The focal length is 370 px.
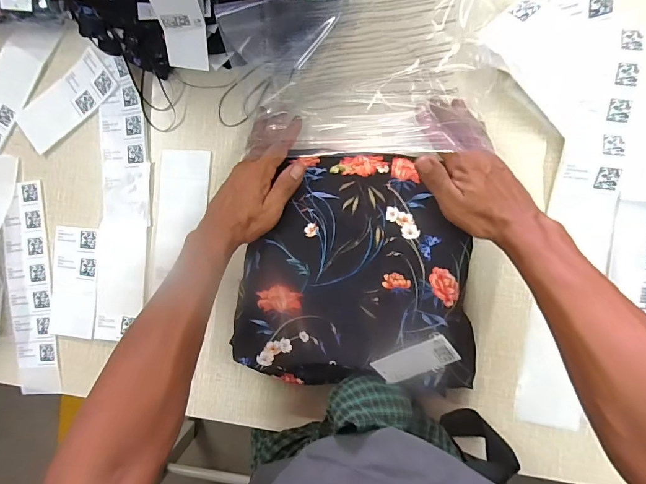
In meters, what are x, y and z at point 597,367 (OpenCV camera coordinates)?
(0.198, 0.091, 0.289)

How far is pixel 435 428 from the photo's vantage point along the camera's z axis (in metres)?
0.414

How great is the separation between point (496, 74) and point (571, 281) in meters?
0.261

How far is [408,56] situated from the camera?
0.426 m

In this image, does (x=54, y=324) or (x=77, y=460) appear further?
(x=54, y=324)

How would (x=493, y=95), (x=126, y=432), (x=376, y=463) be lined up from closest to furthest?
(x=126, y=432)
(x=376, y=463)
(x=493, y=95)

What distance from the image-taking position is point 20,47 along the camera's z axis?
471 mm

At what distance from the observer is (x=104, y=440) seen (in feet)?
0.814

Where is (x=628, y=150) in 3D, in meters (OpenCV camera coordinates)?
(0.330, -0.099, 0.437)

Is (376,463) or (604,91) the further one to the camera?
(604,91)

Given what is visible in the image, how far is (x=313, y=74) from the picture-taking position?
1.337 ft

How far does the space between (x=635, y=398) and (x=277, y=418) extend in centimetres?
35.8

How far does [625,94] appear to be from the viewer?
1.423 ft

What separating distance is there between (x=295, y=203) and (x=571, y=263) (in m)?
0.255

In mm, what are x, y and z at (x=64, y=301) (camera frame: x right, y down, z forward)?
(-352, 81, 474)

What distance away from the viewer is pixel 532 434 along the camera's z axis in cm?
46.0

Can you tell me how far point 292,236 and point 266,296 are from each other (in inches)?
2.91

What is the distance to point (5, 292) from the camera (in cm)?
47.8

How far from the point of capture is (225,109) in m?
0.471

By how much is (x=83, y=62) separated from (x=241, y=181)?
1.000 ft

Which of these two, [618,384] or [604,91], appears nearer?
[618,384]

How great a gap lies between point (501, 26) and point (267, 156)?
293mm

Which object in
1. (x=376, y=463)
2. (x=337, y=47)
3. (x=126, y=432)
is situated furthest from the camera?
(x=337, y=47)
